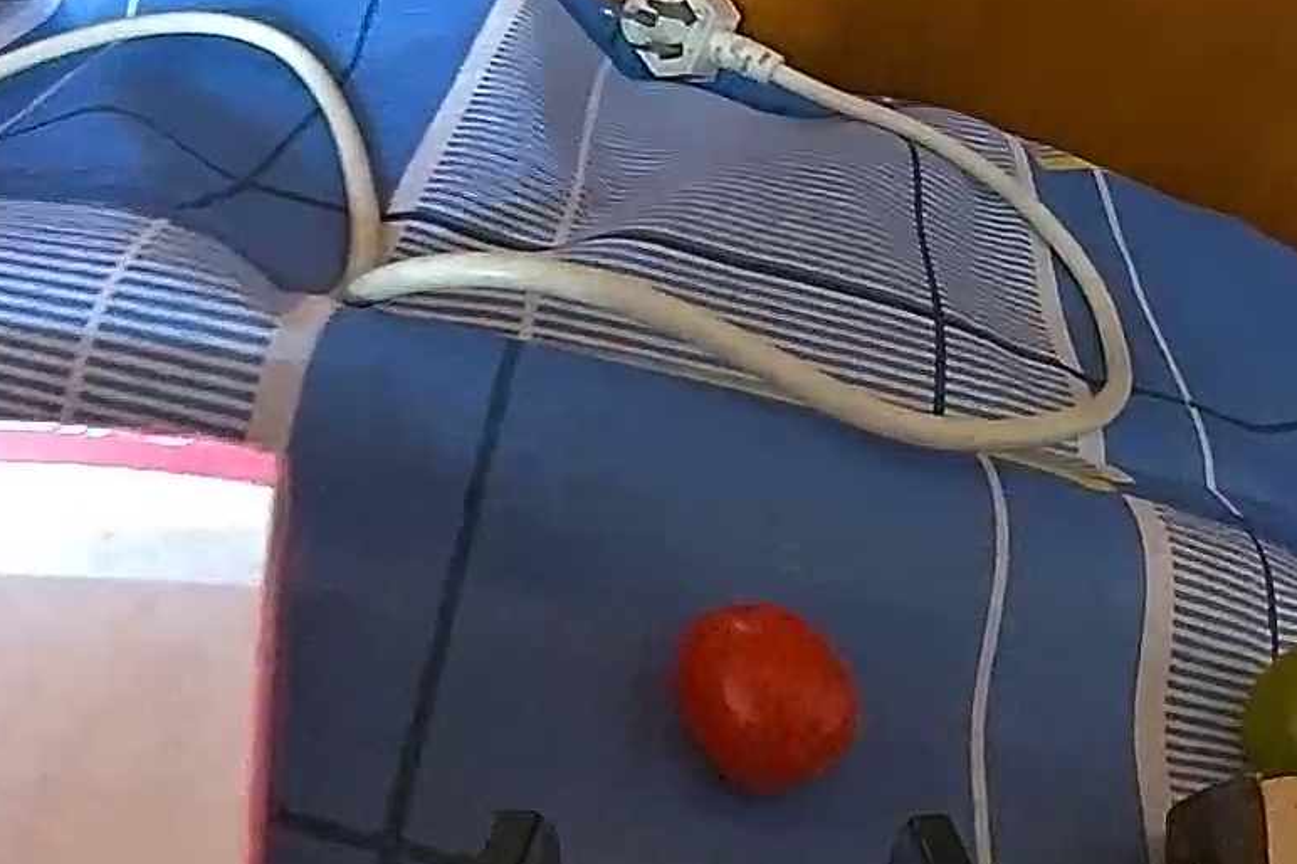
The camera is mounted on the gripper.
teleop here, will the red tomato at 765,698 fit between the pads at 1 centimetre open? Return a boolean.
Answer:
false
